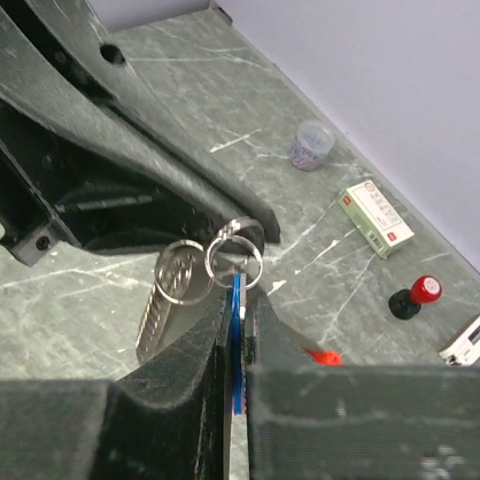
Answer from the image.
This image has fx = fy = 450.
Input: Before I go further, how long is the small box, in cm?
Output: 11.4 centimetres
Input: What's the length of the vector from the white clip at column 474, row 339 to the small cup at column 314, row 144, in cm?
Output: 36.3 centimetres
Input: Need the small cup's length. I need it in cm.
Output: 8.0 centimetres
Input: Let me know whether the small box exceeds 9 centimetres in width. Write 1 for yes and 0 for no.
Output: 0
Input: Does a 2.5 centimetres opening suffice to grasp the small cup across its width? Write 1 for yes and 0 for no.
Output: 0
